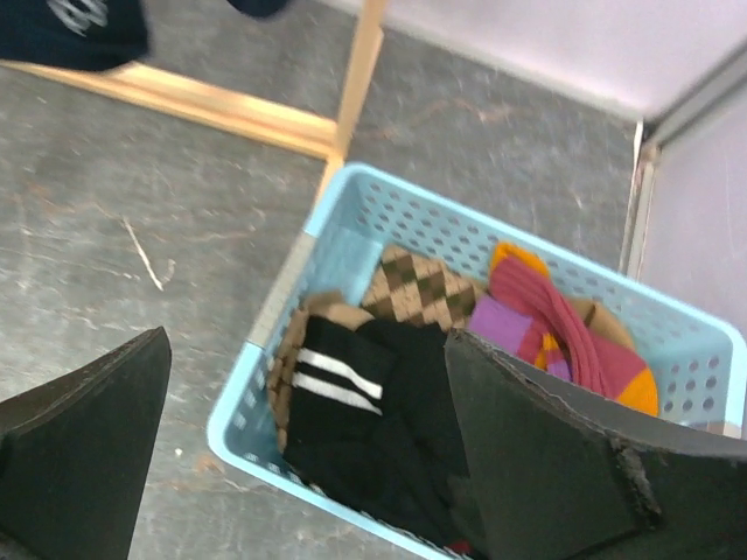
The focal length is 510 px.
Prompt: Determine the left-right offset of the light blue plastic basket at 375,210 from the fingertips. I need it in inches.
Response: Right: 1.9 inches

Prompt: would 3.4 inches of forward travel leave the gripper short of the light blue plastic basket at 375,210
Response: Yes

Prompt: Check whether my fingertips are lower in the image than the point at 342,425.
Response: No

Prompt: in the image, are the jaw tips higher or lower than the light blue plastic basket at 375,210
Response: Lower

